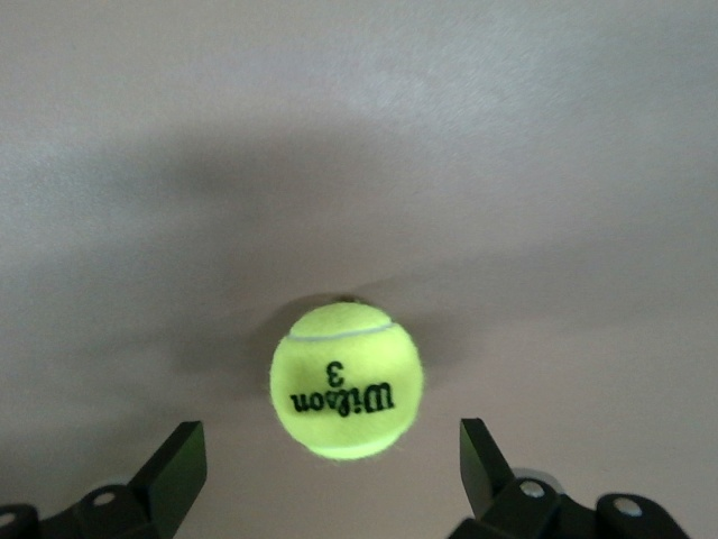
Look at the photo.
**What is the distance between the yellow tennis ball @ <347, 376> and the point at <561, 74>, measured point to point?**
roughly 6.4 inches

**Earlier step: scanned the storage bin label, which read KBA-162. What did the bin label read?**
It read KBA-162.

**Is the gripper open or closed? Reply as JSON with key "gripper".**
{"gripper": "open"}

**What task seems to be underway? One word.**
Grasping

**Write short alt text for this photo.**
A yellow-green Wilson tennis ball sits on a plain grey surface between two black gripper fingers.

